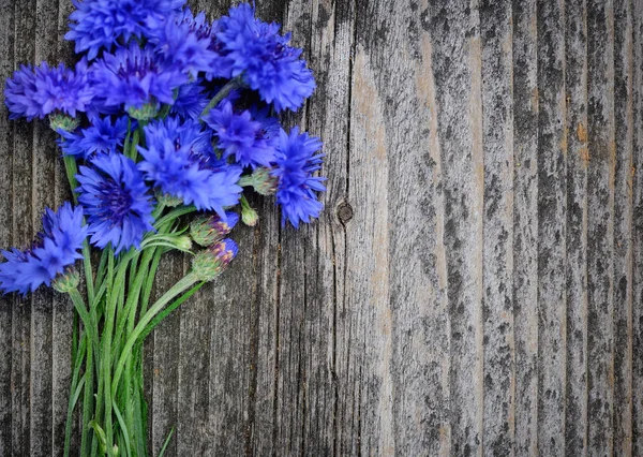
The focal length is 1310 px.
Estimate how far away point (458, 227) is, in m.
0.643
